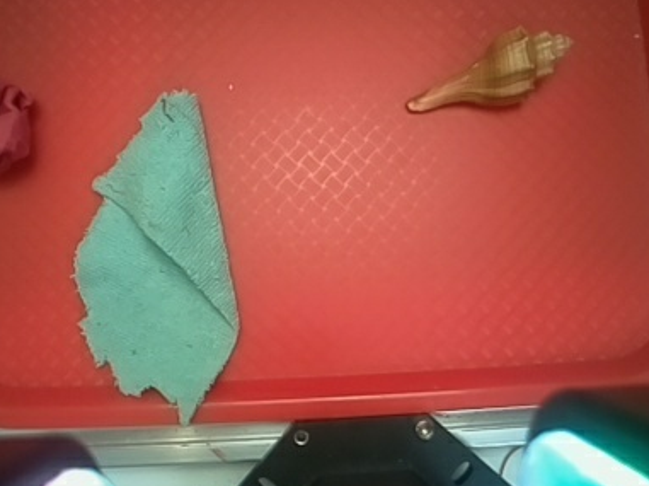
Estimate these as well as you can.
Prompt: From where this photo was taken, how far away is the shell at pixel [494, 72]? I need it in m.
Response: Roughly 0.282 m

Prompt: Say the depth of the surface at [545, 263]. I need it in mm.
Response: Roughly 295 mm

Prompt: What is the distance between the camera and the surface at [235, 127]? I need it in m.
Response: Roughly 0.299 m

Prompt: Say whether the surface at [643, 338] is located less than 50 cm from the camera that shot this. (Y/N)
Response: Y

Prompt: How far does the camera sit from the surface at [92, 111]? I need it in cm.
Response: Roughly 29.9 cm

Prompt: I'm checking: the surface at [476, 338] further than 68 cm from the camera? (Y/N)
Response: N

